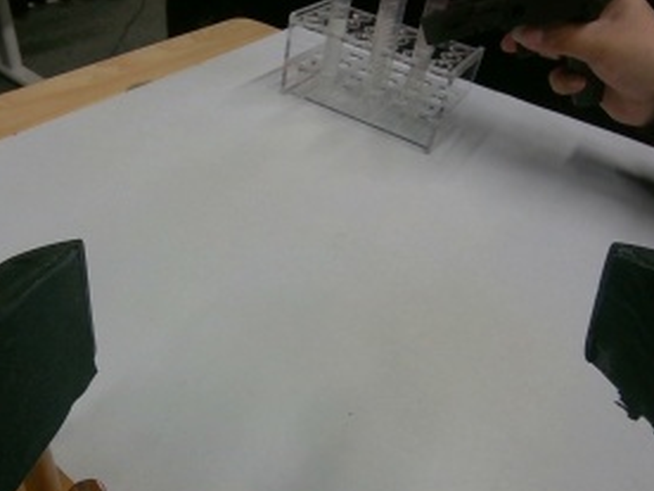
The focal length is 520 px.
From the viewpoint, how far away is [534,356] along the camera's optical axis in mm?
297

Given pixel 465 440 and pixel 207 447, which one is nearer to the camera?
pixel 207 447

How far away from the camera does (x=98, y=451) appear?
212mm

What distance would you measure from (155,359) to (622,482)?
0.751 feet

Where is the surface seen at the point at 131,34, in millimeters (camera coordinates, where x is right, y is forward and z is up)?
(-804, 2050, 867)

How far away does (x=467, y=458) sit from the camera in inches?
9.55

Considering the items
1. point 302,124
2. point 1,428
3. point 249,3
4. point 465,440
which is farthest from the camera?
point 249,3

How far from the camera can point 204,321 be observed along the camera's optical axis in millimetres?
273

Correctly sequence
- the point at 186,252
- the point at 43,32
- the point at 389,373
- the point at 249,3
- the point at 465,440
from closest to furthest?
the point at 465,440 < the point at 389,373 < the point at 186,252 < the point at 249,3 < the point at 43,32

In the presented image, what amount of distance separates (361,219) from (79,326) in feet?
0.965

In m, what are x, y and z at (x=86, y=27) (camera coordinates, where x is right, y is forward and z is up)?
(-0.988, 2.033, 0.896)

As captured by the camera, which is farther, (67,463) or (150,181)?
(150,181)

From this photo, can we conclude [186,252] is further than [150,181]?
No

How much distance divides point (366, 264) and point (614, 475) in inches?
6.57

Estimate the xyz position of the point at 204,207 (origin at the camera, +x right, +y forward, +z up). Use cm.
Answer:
(-8.3, 34.4, 2.6)

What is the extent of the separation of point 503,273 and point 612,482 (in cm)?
13.5

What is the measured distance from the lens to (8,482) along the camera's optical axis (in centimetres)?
6.3

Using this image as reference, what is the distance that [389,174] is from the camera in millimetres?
414

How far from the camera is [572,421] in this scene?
0.883ft

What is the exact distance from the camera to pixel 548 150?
488 mm

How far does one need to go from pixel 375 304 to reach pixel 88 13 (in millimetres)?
2365

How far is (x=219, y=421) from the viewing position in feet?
0.765

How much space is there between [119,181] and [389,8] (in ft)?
0.825
